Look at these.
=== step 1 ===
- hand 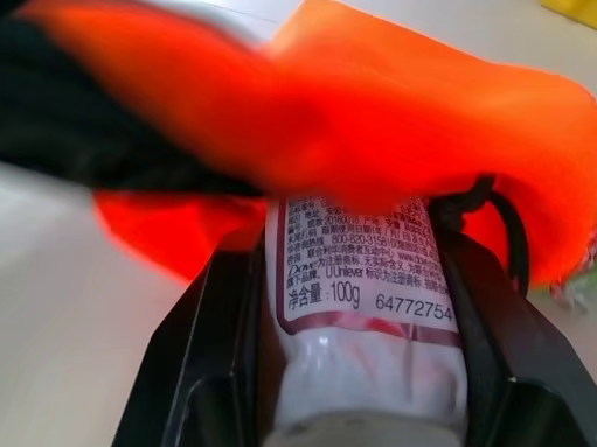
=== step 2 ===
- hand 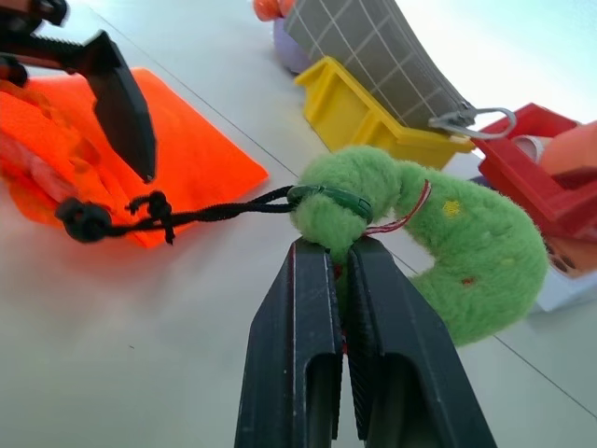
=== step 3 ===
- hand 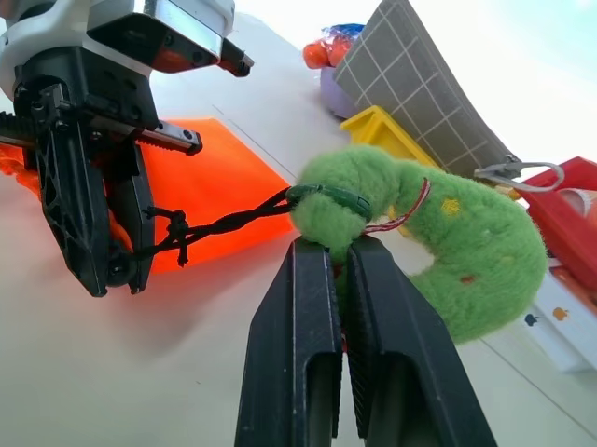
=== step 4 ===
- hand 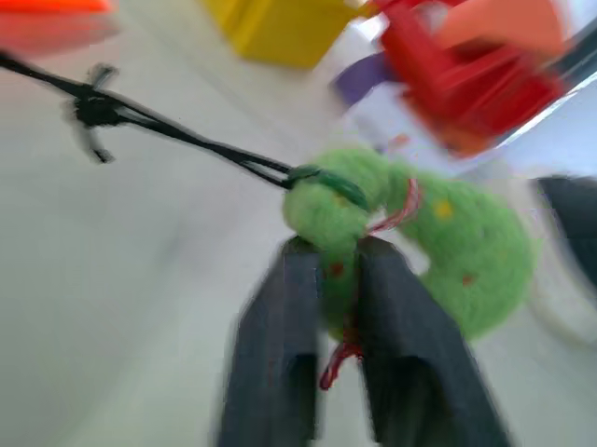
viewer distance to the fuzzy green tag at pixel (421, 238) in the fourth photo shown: 11 cm.
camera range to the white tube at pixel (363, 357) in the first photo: 6 cm.
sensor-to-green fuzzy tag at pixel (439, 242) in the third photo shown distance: 11 cm.
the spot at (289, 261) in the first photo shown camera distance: 7 cm.
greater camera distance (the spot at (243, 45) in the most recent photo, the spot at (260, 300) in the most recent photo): The spot at (243, 45) in the most recent photo.
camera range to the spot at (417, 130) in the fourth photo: 31 cm.
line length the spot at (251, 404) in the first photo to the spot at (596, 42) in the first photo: 28 cm.
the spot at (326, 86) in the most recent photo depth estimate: 39 cm.
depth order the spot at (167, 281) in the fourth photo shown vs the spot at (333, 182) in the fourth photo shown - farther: The spot at (167, 281) in the fourth photo shown.
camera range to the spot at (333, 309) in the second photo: 7 cm.
